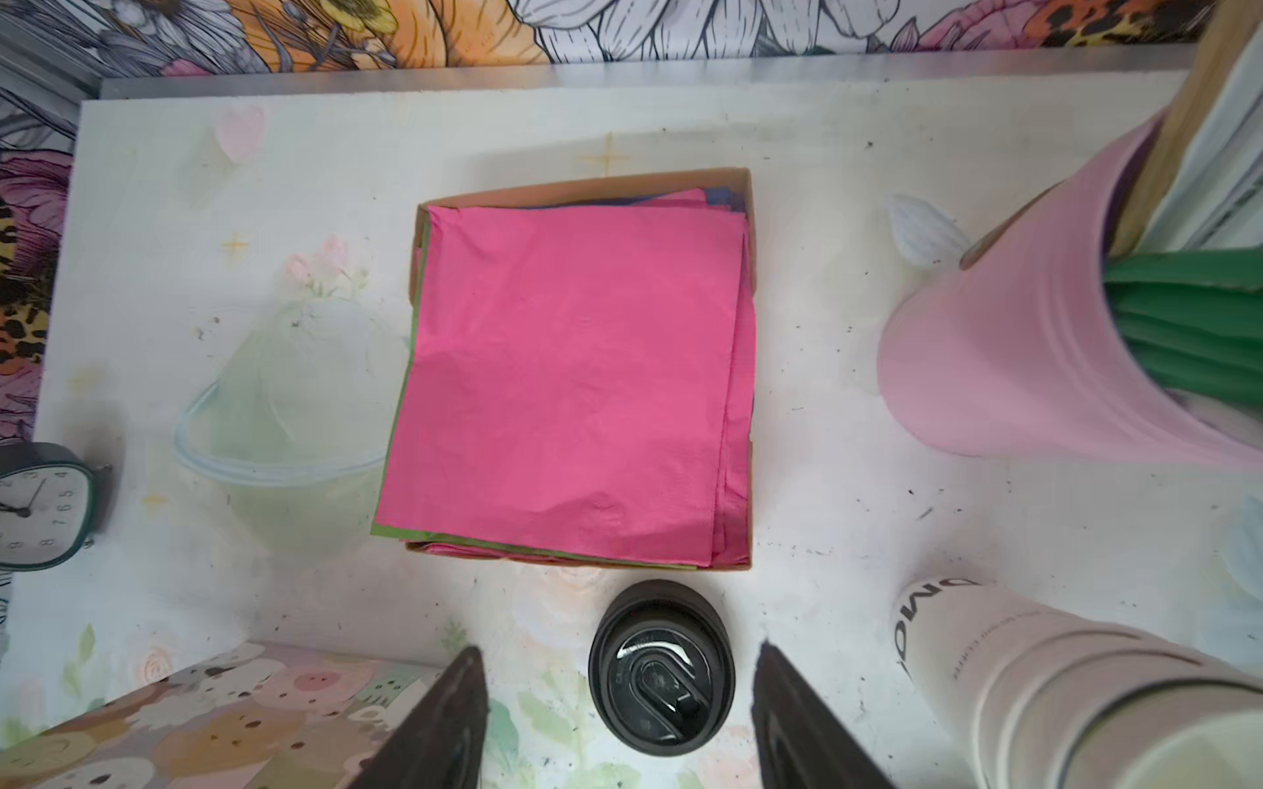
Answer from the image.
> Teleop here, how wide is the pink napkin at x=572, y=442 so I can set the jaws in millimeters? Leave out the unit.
218
